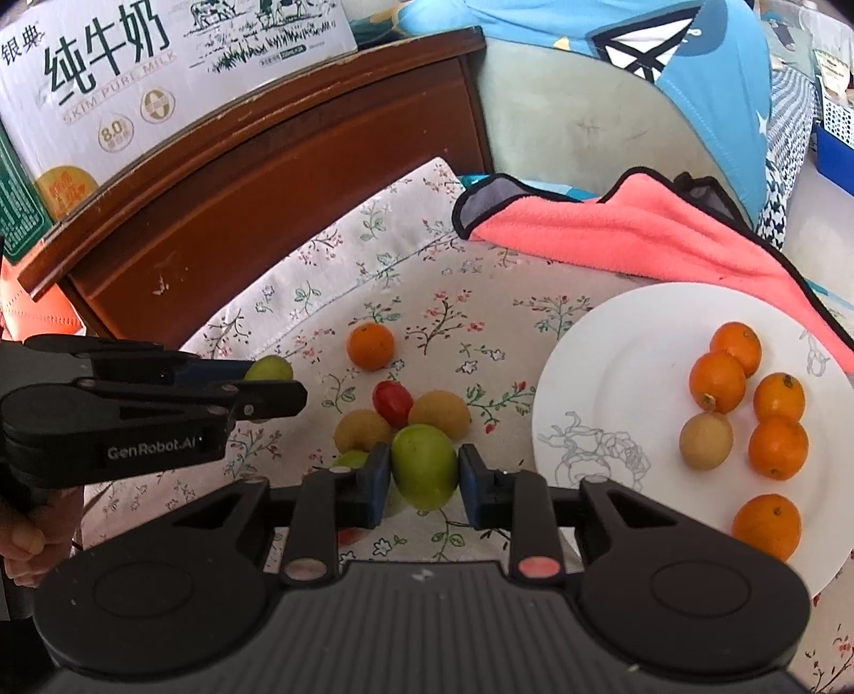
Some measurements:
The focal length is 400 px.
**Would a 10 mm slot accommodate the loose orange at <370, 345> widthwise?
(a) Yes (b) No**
b

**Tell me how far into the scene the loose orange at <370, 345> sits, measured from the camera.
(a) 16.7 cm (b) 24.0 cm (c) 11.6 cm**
b

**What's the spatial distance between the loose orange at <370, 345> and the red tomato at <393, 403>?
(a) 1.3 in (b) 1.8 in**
b

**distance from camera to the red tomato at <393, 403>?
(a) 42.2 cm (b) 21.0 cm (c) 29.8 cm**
b

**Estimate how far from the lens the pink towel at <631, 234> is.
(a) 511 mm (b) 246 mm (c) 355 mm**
b

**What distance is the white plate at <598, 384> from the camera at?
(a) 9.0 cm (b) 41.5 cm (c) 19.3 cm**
c

